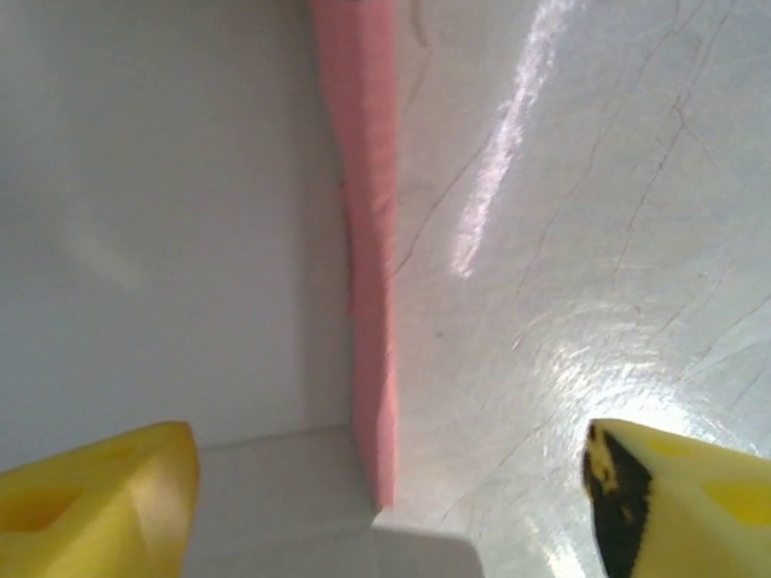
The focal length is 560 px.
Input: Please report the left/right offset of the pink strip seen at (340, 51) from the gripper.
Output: Roughly 0.3 inches left.
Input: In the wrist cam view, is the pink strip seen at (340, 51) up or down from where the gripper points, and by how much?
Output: That's 2.3 inches up, gripper frame.
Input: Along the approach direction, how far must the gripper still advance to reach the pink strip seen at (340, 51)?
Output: Roughly 1.1 inches.
